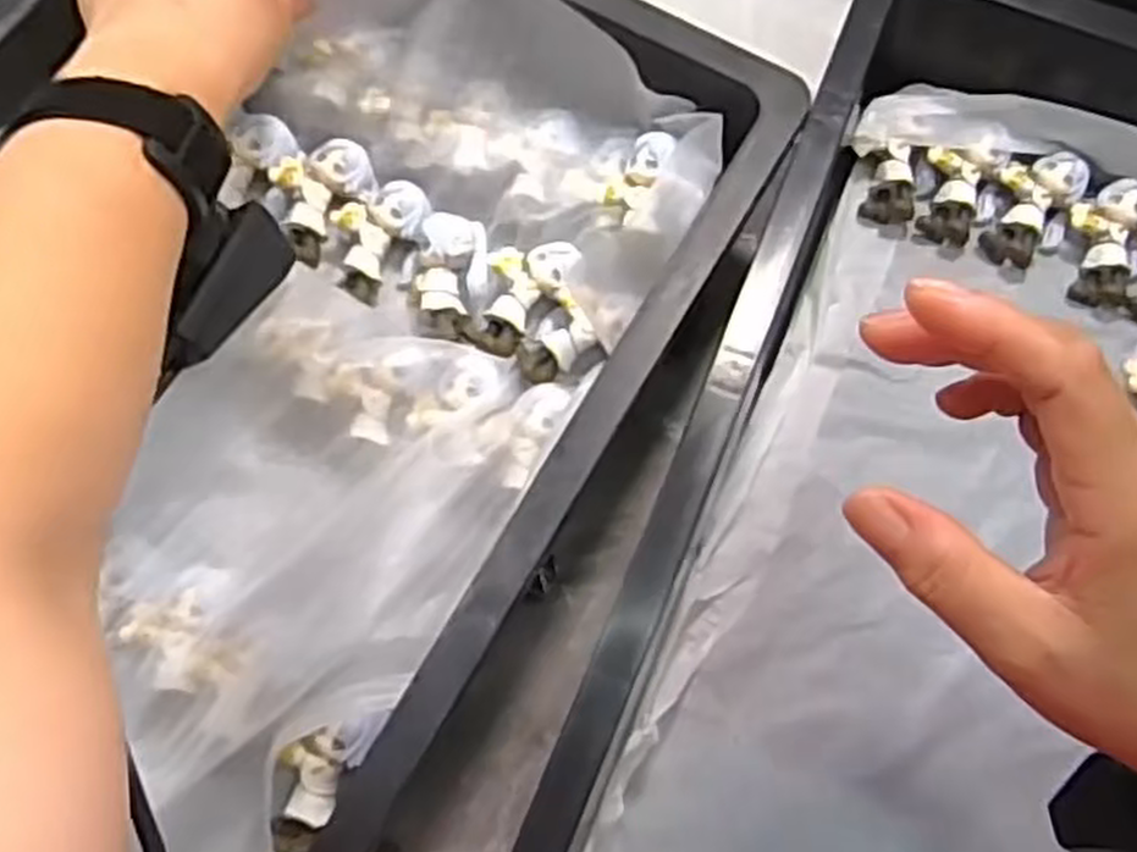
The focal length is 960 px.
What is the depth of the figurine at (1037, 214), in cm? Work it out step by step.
Edge pixels: (1074, 153), (991, 262)
Actual span ~ 6.6 cm
Span in pixels = sqrt((1074 - 991)**2 + (262 - 153)**2) = 137 px
Distance from the camera = focal length * actual span / span in pixels = 960 * 6.6 / 137 = 46.2 cm
